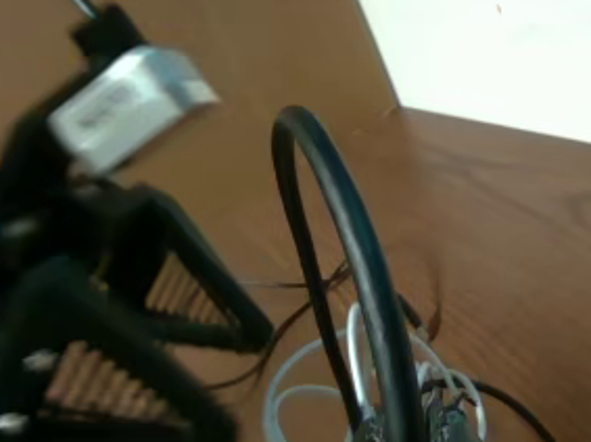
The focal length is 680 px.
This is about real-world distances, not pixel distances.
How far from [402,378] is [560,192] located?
65.2 cm

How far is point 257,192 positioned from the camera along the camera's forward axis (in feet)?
3.514

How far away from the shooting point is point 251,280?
826mm

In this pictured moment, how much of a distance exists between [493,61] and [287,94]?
0.360m

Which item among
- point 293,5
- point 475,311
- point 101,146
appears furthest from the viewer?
point 293,5

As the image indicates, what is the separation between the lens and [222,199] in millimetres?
1078

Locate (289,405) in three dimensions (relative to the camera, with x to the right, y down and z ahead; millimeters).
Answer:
(-3, 160, 592)

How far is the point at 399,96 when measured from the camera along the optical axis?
3.680 feet

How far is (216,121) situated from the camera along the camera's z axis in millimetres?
1051

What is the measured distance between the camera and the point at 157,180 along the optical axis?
3.414 ft

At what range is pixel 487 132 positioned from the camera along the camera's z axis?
0.885 meters

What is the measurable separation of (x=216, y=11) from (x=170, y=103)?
2.775 ft

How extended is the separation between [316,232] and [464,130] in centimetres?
25.8

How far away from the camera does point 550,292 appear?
0.556 m

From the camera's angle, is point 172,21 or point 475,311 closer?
point 475,311

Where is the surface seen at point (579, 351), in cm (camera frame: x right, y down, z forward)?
(21.4, 9.8, 48.3)

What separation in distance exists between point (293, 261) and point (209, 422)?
61.2cm

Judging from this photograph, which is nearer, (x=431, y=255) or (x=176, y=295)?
(x=176, y=295)

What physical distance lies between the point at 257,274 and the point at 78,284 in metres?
0.628

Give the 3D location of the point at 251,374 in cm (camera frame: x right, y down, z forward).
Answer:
(-3.9, 14.7, 65.9)

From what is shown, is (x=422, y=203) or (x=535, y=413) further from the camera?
(x=422, y=203)

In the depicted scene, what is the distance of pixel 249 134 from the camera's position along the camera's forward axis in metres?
1.072

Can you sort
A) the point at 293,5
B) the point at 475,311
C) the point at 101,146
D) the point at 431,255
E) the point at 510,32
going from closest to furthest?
the point at 101,146, the point at 475,311, the point at 431,255, the point at 510,32, the point at 293,5
